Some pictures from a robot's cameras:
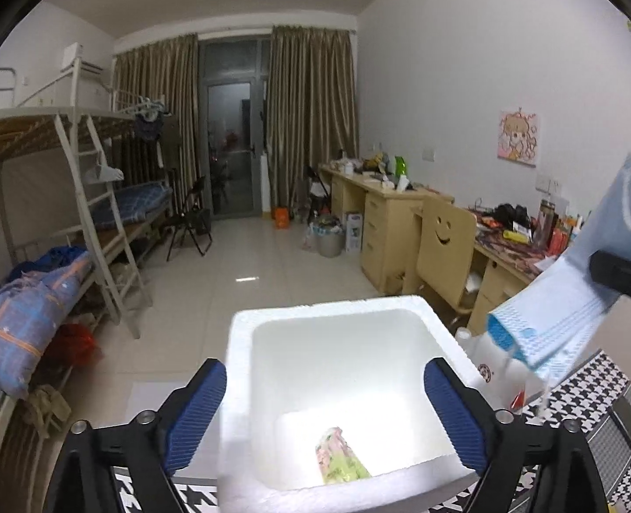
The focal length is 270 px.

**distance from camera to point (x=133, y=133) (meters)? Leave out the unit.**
2.7

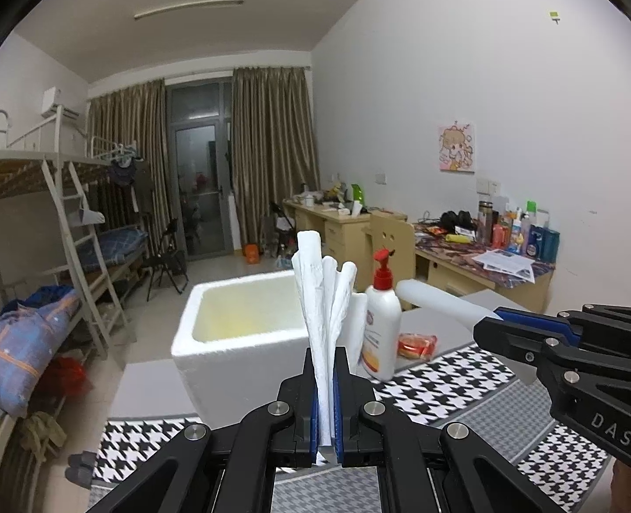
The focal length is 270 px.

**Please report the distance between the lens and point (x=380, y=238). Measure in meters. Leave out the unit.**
1.3

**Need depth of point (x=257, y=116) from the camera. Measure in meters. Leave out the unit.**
3.3

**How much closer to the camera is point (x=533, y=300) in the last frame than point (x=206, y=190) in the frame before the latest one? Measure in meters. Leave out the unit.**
2.5

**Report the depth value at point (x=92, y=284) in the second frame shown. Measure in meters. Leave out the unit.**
1.3

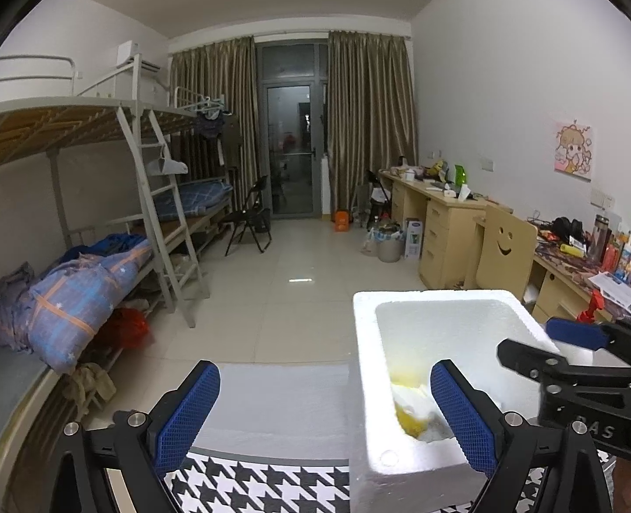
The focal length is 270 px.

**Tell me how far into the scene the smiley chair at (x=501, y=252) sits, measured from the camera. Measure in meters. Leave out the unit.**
1.0

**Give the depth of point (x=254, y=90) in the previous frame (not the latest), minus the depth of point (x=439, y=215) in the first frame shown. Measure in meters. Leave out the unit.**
2.1

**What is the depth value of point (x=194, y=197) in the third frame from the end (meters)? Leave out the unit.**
2.9

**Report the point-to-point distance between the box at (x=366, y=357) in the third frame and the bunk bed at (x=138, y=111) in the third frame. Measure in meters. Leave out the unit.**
1.8

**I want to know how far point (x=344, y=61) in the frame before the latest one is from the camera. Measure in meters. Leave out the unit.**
2.4

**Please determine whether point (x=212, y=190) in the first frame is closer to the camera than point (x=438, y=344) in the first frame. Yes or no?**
No

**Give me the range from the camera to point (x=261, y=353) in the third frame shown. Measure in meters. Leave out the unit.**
1.4

